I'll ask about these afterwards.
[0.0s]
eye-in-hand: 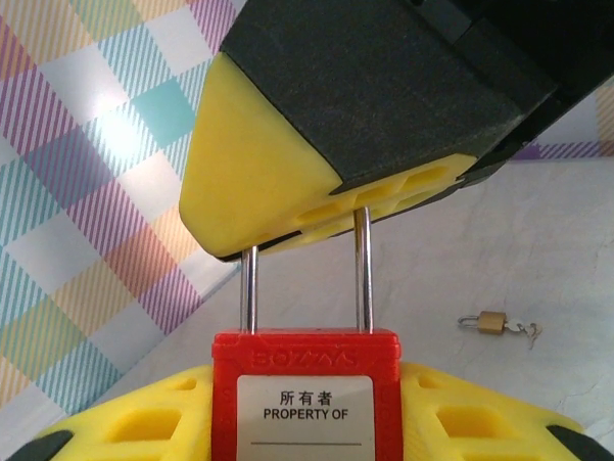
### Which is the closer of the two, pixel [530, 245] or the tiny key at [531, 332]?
The tiny key at [531, 332]

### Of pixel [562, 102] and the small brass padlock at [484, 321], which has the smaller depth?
Pixel [562, 102]

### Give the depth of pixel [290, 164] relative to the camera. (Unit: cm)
7.0 cm

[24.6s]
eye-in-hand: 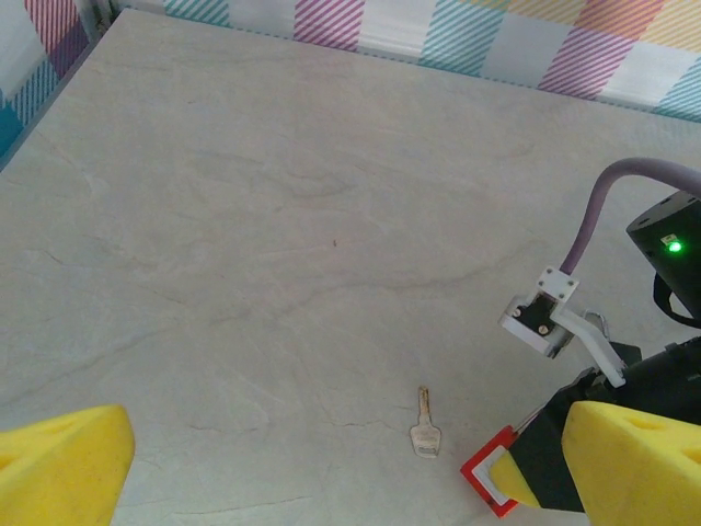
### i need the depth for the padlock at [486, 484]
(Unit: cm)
29.0 cm

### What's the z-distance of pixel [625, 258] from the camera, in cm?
44.8 cm

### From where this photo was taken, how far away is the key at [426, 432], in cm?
32.5 cm

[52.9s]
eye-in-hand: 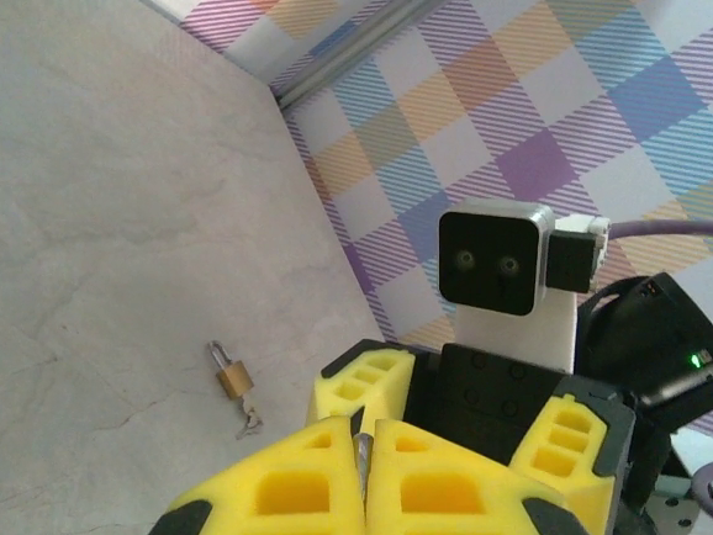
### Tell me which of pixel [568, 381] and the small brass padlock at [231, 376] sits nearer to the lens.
Pixel [568, 381]

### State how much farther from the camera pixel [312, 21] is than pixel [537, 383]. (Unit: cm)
56.4 cm

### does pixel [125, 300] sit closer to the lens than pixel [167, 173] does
Yes

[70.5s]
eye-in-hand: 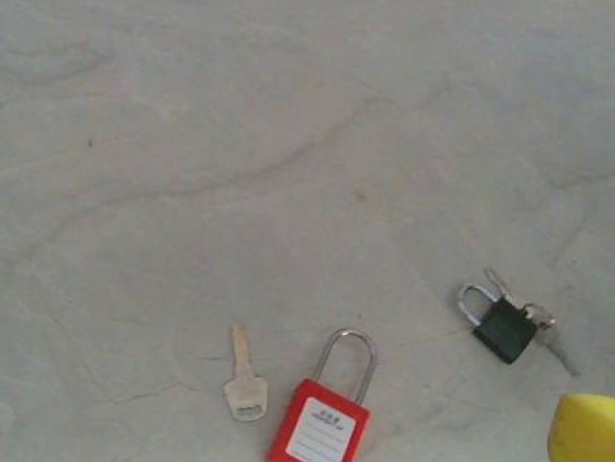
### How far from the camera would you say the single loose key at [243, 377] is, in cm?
30.3 cm

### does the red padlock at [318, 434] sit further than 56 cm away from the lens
No

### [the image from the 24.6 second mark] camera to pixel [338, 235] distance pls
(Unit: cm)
41.0 cm

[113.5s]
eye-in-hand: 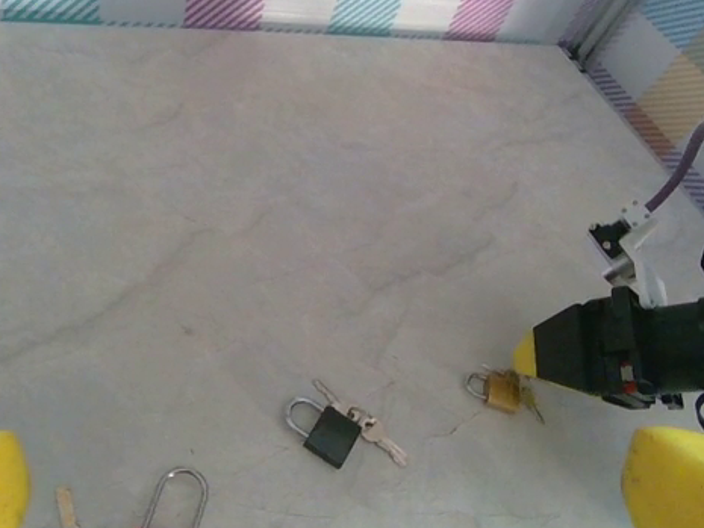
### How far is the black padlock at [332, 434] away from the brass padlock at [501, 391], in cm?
14.4 cm

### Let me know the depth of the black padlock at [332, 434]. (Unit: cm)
39.1 cm

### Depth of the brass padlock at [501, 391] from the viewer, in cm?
45.9 cm

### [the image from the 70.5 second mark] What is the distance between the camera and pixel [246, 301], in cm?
32.4 cm

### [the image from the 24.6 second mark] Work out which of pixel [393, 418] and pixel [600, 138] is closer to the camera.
Pixel [393, 418]

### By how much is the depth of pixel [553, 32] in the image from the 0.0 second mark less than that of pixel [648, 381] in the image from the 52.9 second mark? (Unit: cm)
15.9 cm

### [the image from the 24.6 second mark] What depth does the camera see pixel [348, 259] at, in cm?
39.7 cm

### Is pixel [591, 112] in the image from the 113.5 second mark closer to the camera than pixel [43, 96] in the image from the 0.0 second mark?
No

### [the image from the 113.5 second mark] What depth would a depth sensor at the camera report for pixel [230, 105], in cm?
56.0 cm

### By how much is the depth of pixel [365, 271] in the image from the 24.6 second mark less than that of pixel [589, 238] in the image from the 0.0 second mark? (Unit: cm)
7.3 cm

